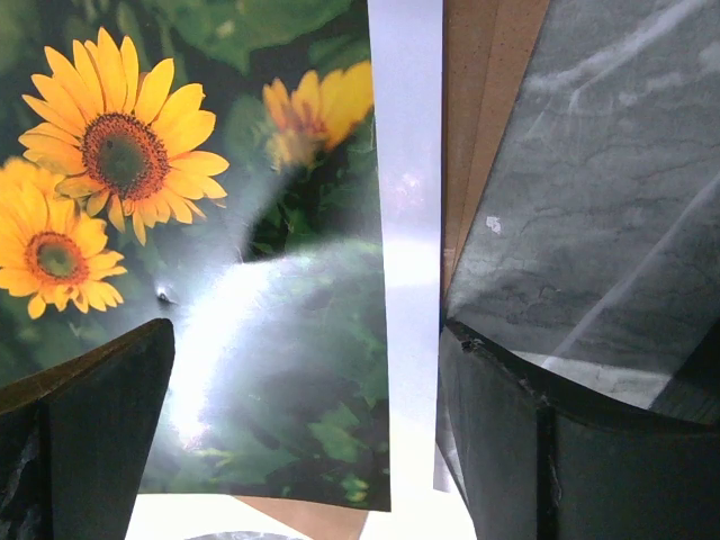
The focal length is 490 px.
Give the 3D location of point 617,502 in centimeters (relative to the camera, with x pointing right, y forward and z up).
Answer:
(3.1, 6.2, -2.8)

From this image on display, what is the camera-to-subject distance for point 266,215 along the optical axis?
0.14 metres

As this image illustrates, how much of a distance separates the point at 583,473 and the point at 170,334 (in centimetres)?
11.4

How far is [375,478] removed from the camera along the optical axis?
0.649ft

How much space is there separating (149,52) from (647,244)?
0.13 metres

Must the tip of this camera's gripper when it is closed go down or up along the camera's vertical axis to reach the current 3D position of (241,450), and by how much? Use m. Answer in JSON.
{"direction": "down", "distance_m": 0.056}

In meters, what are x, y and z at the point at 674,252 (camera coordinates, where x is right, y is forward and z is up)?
(0.070, 0.113, 0.004)

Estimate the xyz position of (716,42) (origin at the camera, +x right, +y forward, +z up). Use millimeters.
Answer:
(62, 89, 40)

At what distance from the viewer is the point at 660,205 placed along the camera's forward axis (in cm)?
10.8

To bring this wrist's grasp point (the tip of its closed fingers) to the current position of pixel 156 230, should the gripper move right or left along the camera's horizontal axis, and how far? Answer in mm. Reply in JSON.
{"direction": "left", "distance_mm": 49}

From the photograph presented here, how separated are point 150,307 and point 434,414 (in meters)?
0.11

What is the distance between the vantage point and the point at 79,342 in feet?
0.59

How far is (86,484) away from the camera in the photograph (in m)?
0.09

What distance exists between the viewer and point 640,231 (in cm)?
11.3

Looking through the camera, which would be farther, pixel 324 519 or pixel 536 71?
pixel 324 519

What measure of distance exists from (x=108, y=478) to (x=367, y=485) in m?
0.12

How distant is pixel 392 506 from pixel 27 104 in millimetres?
200

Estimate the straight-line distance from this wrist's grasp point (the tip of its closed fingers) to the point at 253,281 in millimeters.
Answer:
23

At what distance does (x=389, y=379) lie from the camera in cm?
16.7

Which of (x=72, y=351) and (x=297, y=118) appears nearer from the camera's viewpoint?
(x=297, y=118)

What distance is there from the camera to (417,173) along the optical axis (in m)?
0.12

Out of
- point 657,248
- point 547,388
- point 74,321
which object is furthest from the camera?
point 74,321

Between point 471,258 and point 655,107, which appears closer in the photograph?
point 655,107

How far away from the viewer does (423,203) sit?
12.7 centimetres

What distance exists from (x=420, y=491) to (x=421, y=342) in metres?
0.08

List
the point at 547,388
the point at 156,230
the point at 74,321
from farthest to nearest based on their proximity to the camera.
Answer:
the point at 74,321 → the point at 156,230 → the point at 547,388

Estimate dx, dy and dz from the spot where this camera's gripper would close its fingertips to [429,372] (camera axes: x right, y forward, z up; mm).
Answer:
(39, 13, -15)
